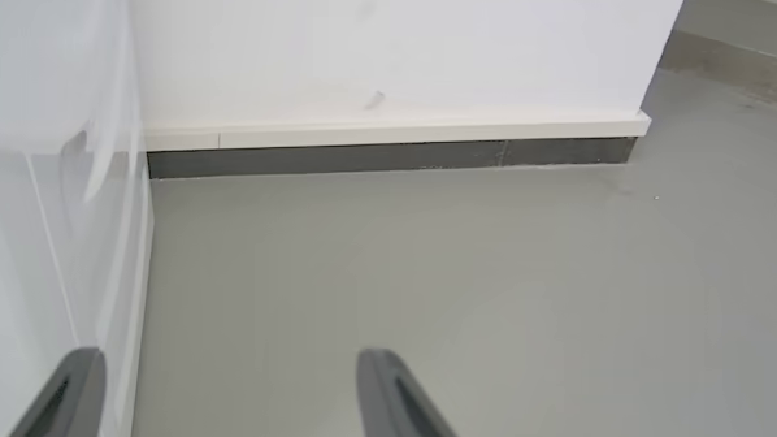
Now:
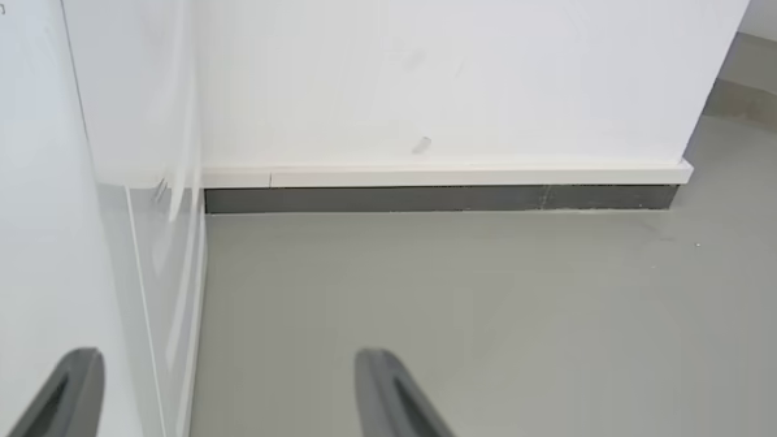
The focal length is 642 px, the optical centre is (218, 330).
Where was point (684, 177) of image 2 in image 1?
[642, 129]
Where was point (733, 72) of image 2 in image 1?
[689, 23]
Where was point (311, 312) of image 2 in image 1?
[262, 279]
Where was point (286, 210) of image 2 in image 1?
[236, 172]
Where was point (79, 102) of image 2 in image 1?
out of view
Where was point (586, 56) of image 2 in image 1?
[542, 2]
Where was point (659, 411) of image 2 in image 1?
[621, 370]
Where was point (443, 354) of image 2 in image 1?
[400, 318]
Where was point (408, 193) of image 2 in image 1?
[362, 152]
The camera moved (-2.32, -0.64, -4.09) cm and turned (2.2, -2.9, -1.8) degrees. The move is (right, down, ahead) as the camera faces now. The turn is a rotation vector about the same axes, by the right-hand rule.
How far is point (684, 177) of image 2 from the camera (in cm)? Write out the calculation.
Match in image 1: (642, 129)
Lens distortion: too large to triangulate
Depth ~ 86.5 cm
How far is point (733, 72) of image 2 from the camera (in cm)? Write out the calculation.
Match in image 1: (689, 23)
Lens distortion: too large to triangulate
Depth ~ 108.8 cm
